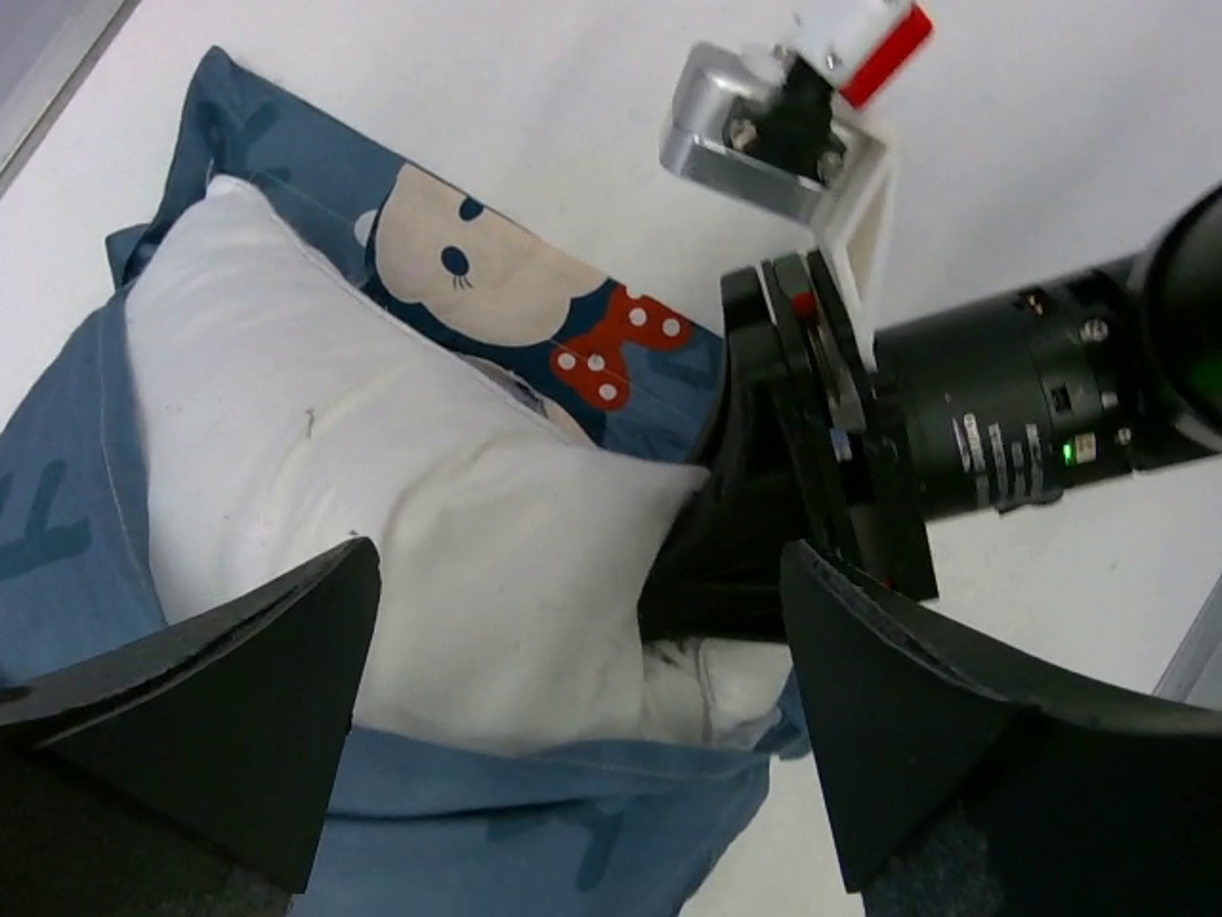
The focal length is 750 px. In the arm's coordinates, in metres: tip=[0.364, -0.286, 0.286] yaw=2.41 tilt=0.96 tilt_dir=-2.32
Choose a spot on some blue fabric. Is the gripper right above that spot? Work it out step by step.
Blue fabric: at (489, 816)
Spot straight below the gripper: (591, 533)
Gap right in the picture ≈ -0.031 m
Gap up in the picture ≈ -0.093 m
Picture right, in the arm's axes = (cos(yaw), sin(yaw)) = (cos(2.41), sin(2.41)) = (-0.744, 0.668)
Picture up, in the arm's axes = (-sin(yaw), cos(yaw)) = (-0.668, -0.744)
Move = gap right × picture right + gap up × picture up = -0.031 × (-0.744, 0.668) + (-0.093) × (-0.668, -0.744) = (0.085, 0.048) m
New position = tip + move = (0.364, -0.286) + (0.085, 0.048) = (0.449, -0.238) m
Length of the move = √(0.085² + 0.048²) = 0.098 m
Lined up (within 0.02 m)? 0.098 ≥ 0.02, so no
